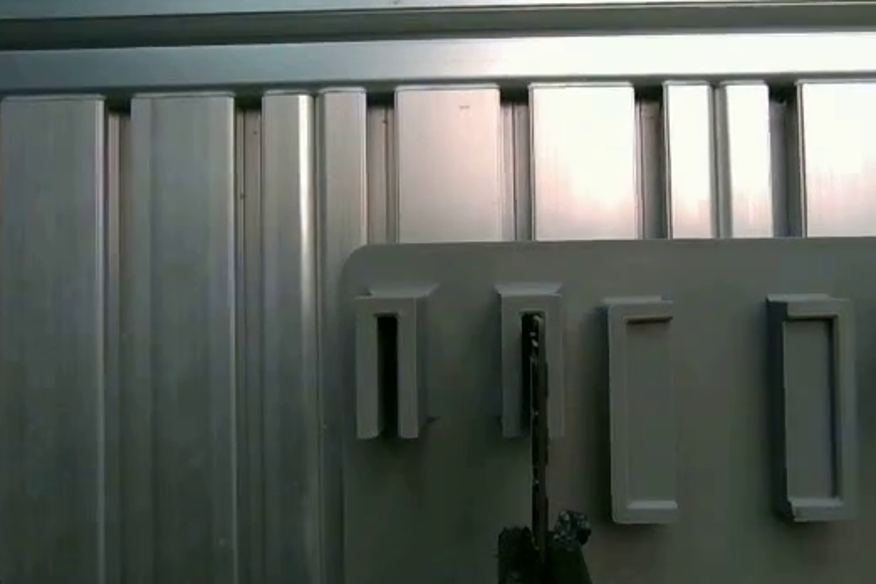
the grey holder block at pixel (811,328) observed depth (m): 0.179
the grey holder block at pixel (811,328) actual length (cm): 6.0
